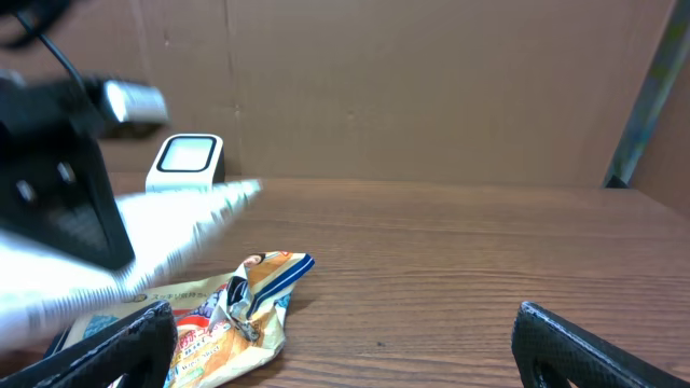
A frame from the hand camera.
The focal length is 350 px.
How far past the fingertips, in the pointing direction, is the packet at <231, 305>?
5.6 inches

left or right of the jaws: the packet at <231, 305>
left

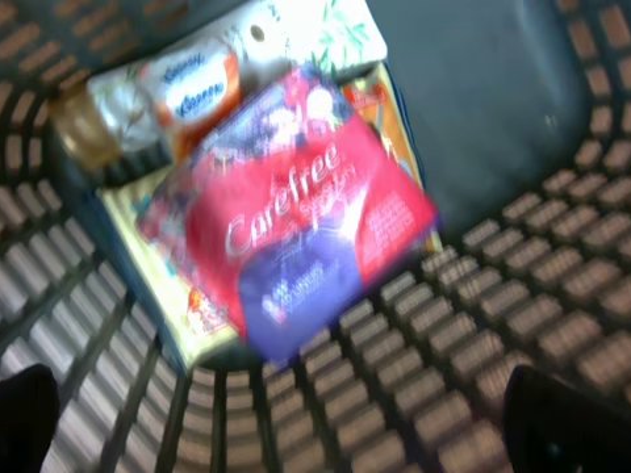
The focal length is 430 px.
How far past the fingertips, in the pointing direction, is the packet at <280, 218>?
5.2 inches

